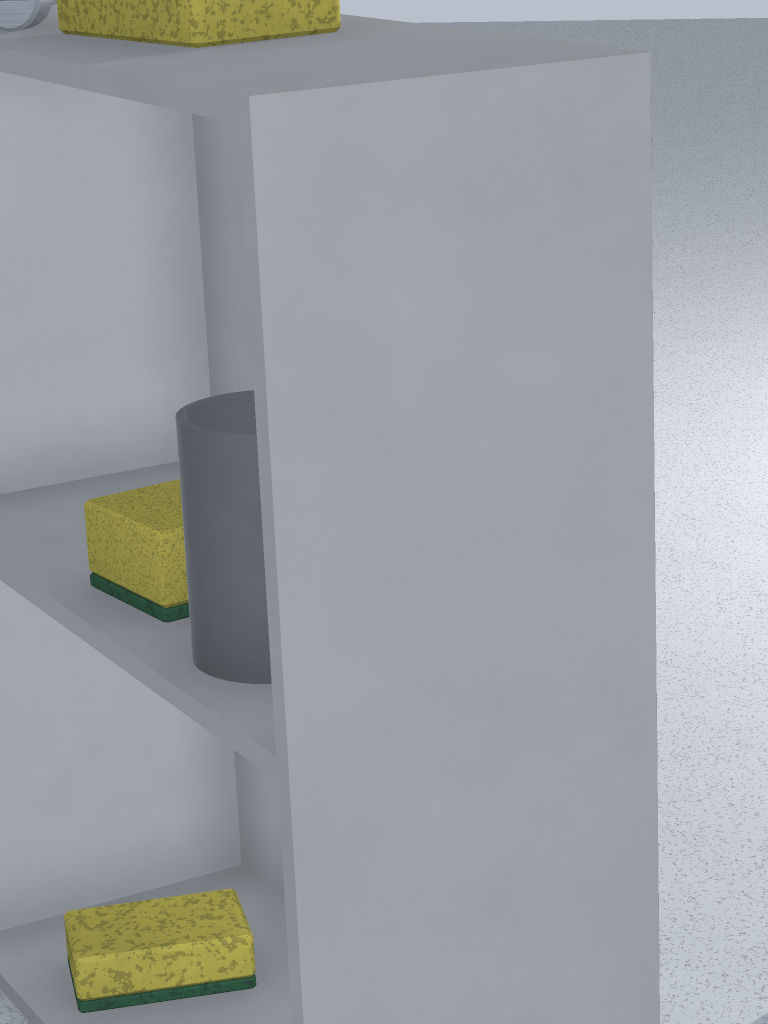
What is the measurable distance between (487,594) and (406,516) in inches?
1.88

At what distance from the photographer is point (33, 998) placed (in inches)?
45.80

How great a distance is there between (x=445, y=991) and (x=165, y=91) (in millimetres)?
346

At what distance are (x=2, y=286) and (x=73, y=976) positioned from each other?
33.7 cm

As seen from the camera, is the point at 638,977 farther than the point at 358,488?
Yes

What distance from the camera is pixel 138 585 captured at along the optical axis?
3.261 ft

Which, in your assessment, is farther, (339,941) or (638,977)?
(638,977)

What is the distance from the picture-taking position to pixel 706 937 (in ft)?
3.985

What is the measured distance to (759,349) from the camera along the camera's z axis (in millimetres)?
2445

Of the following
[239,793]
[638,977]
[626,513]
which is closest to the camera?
[626,513]

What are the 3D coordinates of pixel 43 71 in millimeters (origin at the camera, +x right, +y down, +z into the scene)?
(-132, -170, 919)

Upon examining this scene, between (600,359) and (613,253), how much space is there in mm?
38

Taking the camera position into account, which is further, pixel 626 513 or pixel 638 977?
pixel 638 977

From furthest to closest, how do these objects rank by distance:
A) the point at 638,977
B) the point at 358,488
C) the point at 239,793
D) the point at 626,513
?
the point at 239,793, the point at 638,977, the point at 626,513, the point at 358,488

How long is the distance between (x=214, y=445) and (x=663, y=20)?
507.8 cm

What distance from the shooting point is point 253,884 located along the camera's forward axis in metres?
1.274

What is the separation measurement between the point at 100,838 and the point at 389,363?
0.513m

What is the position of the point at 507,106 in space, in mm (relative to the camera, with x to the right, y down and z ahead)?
(42, -139, 813)

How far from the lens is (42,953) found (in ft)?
3.965

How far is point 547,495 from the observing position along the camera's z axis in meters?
0.860

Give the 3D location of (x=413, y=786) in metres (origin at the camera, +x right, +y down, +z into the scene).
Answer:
(0.011, 0.099, 0.861)

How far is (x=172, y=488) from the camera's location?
1.033 metres

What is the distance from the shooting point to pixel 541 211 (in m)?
0.830
